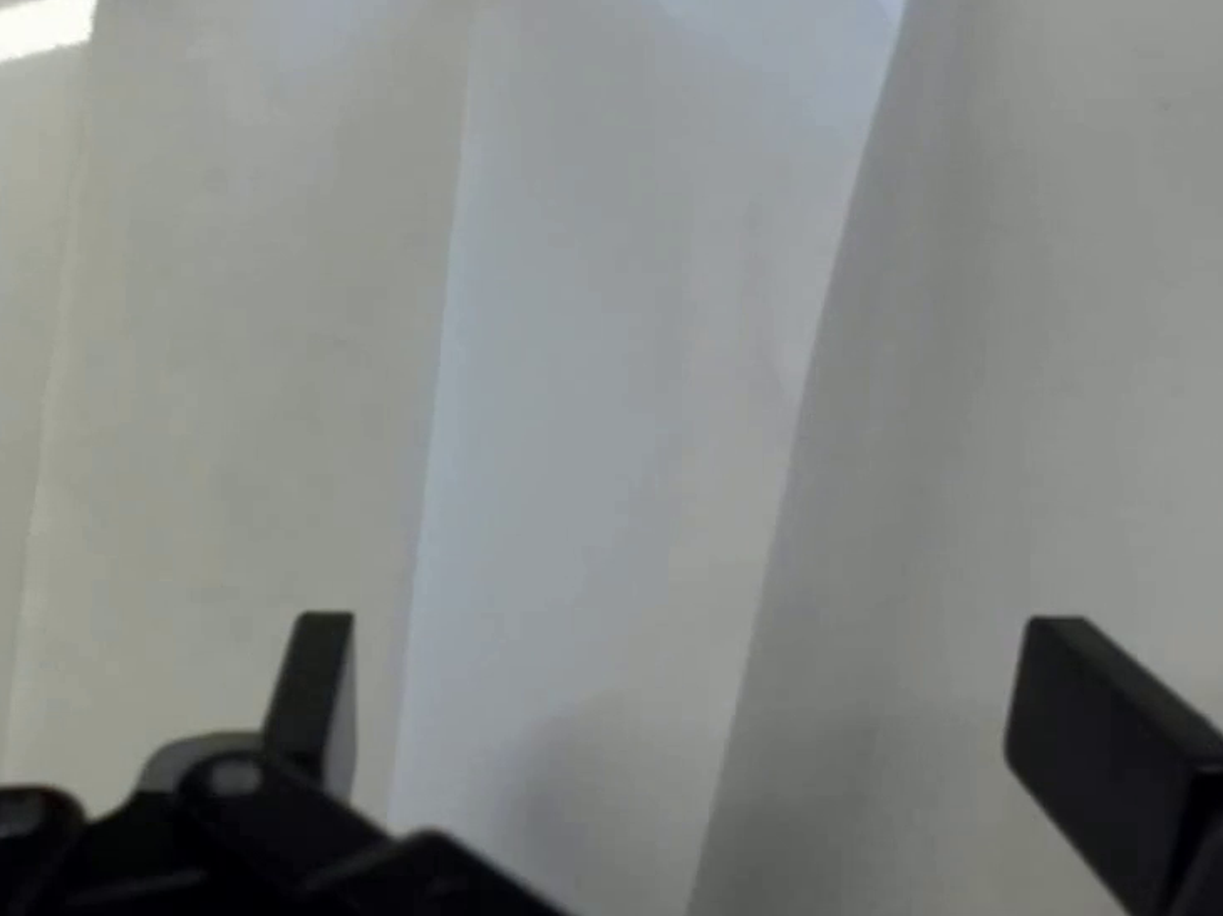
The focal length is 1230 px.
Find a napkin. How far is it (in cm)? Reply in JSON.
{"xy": [617, 416], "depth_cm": 21.4}
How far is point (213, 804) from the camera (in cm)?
11.1
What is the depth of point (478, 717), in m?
0.219
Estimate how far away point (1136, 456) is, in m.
0.197
